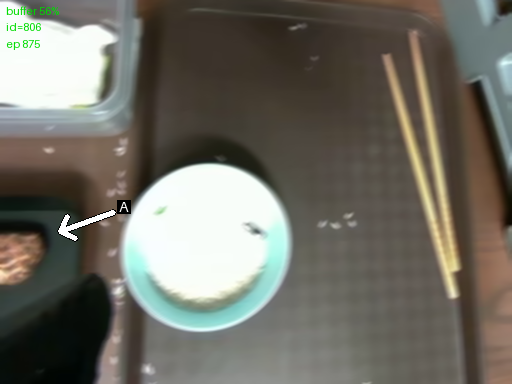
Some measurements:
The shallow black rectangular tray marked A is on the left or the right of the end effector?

left

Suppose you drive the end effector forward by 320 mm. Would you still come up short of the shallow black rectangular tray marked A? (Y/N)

N

